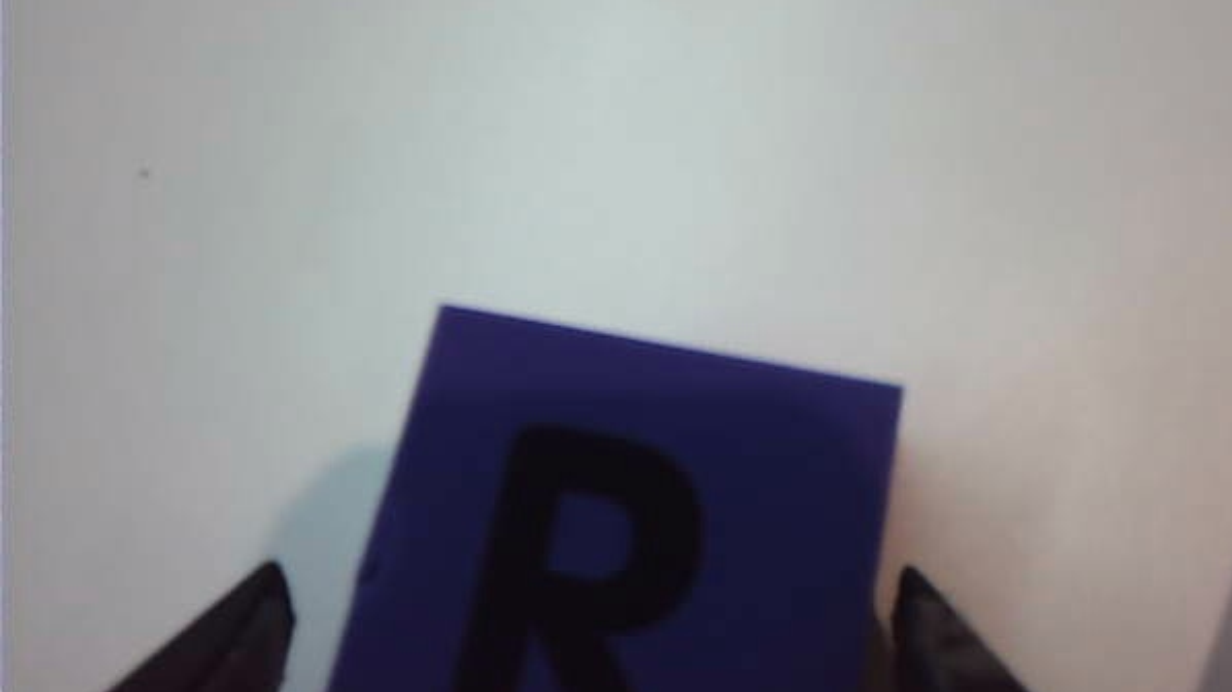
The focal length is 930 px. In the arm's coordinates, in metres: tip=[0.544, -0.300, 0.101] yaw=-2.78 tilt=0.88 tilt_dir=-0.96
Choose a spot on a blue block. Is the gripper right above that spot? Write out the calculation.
Blue block: pixel (629, 528)
Where the gripper would land: (585, 601)
Offset right in the image: about 0.006 m
Offset up in the image: about 0.007 m
Image right, in the arm's axes = (cos(yaw), sin(yaw)) = (cos(-2.78), sin(-2.78)) = (-0.935, -0.354)
Image up, in the arm's axes = (-sin(yaw), cos(yaw)) = (0.354, -0.935)
Move = offset right * image right + offset up * image up = 0.006 * (-0.935, -0.354) + 0.007 * (0.354, -0.935) = (-0.003, -0.009) m
Goal = tip + move = (0.544, -0.300) + (-0.003, -0.009) = (0.541, -0.309) m
Length of the move = sqrt((-0.003)^2 + (-0.009)^2) = 0.009 m
Lined up (within 0.02 m)? 0.009 < 0.02, so yes
